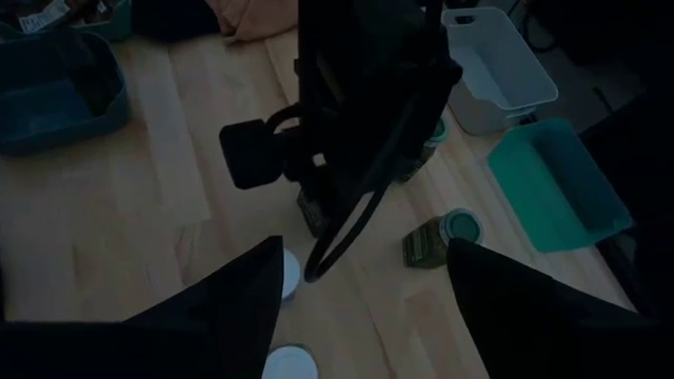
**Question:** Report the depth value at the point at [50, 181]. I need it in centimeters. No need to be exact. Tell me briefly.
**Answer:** Looks like 37 centimetres.

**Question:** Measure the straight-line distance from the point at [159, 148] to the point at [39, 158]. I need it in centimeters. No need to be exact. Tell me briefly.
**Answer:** Around 12 centimetres.

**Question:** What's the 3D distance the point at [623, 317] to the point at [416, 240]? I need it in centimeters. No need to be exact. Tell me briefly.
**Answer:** Straight line: 35 centimetres.

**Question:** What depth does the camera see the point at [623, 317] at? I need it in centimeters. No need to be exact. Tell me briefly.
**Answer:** About 6 centimetres from the camera.

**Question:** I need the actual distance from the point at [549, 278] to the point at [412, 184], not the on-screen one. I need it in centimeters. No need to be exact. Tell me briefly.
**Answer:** Roughly 42 centimetres.

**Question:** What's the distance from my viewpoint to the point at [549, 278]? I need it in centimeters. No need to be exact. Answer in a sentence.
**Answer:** I'd estimate 8 centimetres.

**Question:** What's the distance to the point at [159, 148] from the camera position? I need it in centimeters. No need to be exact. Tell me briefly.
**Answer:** About 41 centimetres.

